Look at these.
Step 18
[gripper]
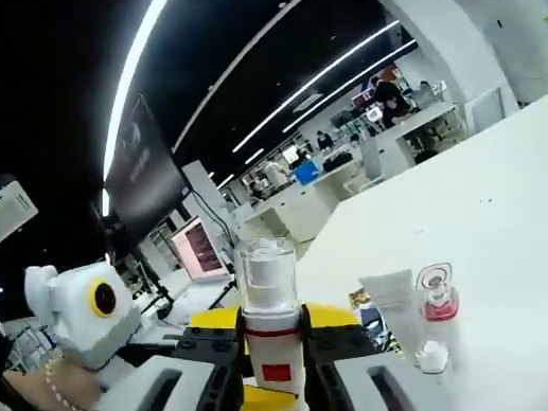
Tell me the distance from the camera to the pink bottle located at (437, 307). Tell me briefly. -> About 0.5 feet.
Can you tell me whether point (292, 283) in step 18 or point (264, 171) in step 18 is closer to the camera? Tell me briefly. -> That's point (292, 283) in step 18.
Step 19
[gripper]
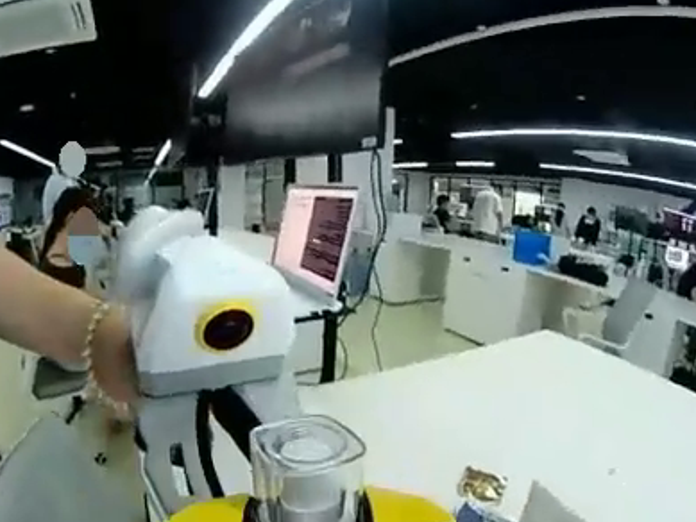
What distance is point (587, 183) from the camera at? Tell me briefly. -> Roughly 16.0 feet.
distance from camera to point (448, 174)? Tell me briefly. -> That's 18.0 feet.
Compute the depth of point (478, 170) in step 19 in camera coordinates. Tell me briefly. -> About 18.1 feet from the camera.
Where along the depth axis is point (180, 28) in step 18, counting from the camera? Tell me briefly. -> Roughly 5.1 feet.
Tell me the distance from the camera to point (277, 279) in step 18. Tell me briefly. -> 0.3 feet, roughly.
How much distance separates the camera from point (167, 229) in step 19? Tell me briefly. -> 0.5 feet from the camera.
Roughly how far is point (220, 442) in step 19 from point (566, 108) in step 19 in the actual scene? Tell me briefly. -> My estimate is 15.5 feet.
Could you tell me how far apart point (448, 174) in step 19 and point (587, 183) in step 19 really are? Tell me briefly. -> I'd say 7.3 feet.
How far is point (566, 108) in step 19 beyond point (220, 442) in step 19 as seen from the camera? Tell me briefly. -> 10.5 feet, approximately.
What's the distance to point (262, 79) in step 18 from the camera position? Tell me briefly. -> Roughly 11.3 feet.
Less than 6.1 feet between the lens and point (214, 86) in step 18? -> Nope
